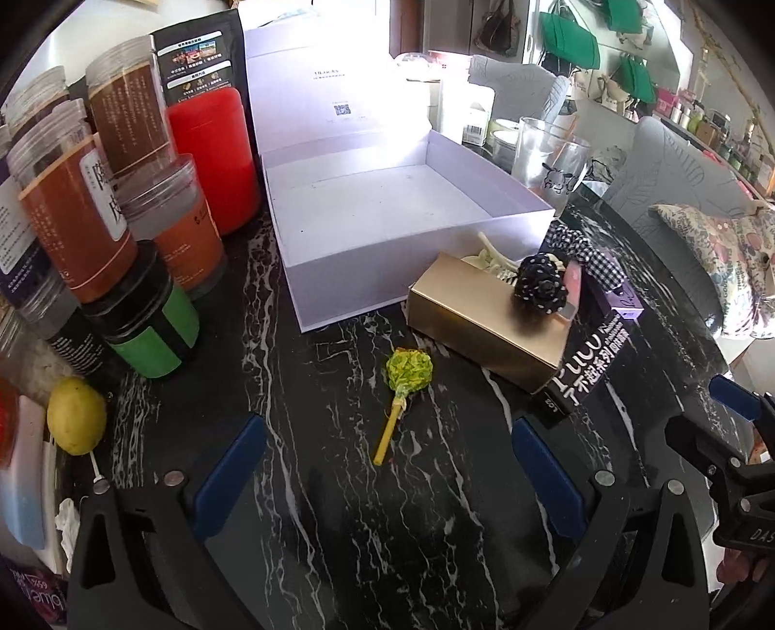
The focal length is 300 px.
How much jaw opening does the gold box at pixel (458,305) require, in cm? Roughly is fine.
Just about 5 cm.

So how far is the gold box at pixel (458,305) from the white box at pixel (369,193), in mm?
Close to 208 mm.

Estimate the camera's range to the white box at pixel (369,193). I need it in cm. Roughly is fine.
It's 31 cm away.

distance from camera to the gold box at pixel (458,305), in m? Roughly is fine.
Looks like 0.17 m.

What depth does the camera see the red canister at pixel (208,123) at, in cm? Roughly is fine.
It's about 18 cm away.

